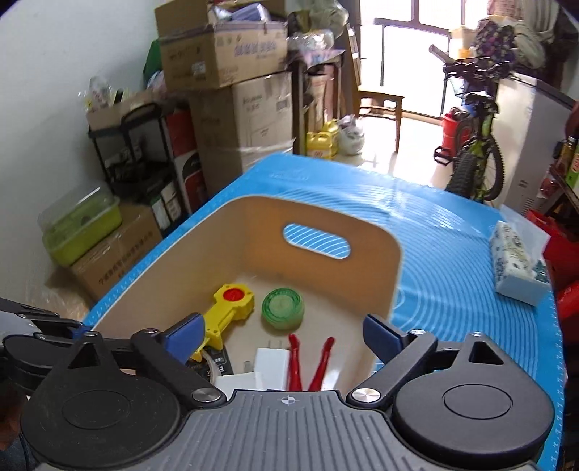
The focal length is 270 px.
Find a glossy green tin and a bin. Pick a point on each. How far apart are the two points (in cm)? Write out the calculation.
Glossy green tin: pixel (282, 307), depth: about 30.4 cm
Bin: pixel (250, 224), depth: about 32.2 cm
Offset across the image: about 10.4 cm
Depth offset = 32.2 - 30.4 = 1.8 cm
Distance = sqrt(offset across the image^2 + depth offset^2) = sqrt(10.4^2 + 1.8^2) = 10.6 cm
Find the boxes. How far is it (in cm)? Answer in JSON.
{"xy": [253, 119], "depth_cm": 92.9}
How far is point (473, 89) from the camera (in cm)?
90.4
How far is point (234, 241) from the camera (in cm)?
32.5
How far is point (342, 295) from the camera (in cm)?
32.3
